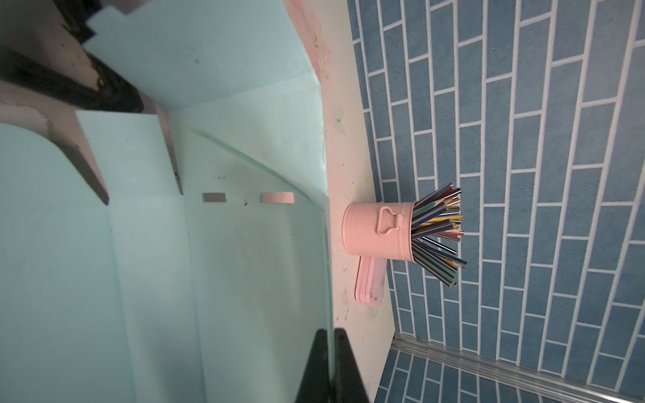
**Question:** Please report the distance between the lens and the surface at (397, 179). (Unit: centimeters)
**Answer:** 54 cm

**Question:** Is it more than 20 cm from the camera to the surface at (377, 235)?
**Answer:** Yes

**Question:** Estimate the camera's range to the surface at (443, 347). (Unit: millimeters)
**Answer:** 668 mm

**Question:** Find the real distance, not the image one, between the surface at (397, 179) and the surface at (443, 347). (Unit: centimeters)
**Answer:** 49 cm

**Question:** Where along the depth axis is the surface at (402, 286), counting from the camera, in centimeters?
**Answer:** 66 cm

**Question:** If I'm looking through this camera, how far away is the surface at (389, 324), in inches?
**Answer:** 25 in

